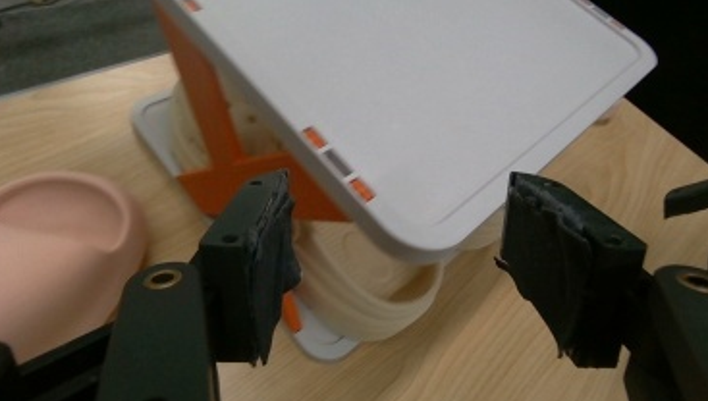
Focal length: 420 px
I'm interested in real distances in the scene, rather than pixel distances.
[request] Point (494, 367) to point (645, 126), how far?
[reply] ~416 millimeters
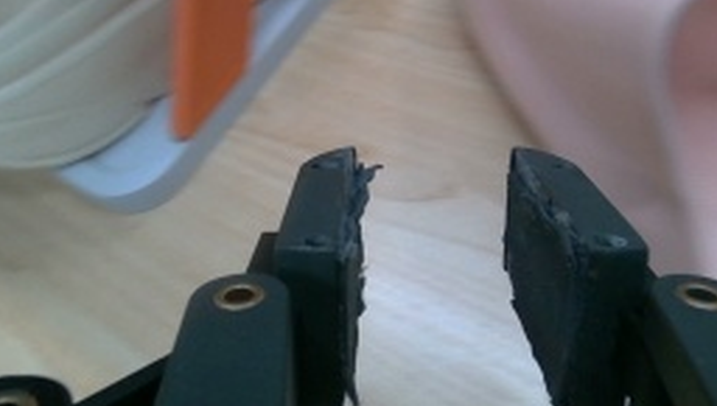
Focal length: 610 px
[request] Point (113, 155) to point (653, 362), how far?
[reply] ~194 millimeters
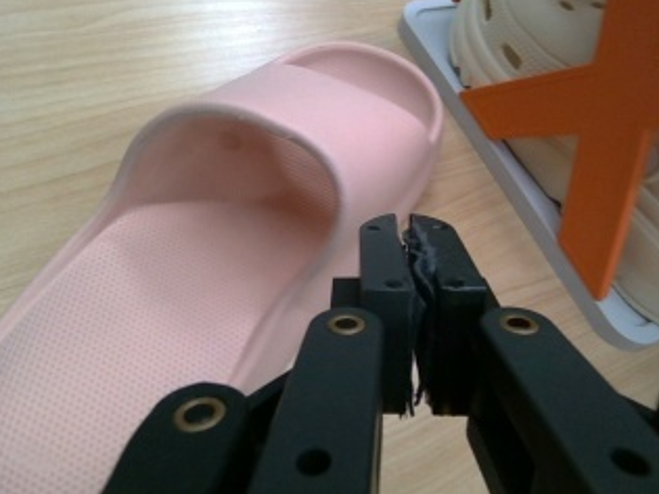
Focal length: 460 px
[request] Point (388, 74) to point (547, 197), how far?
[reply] ~114 millimeters
